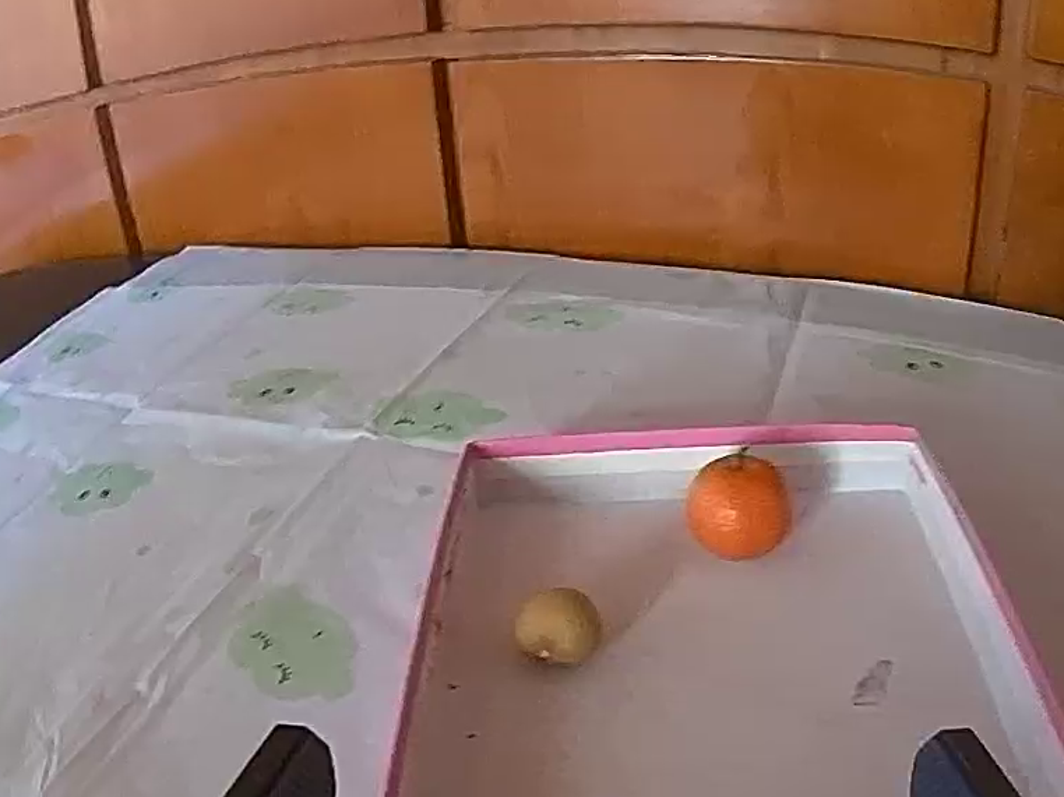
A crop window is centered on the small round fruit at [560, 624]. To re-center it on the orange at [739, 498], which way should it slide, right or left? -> Right
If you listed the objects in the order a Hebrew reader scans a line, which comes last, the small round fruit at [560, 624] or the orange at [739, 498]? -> The small round fruit
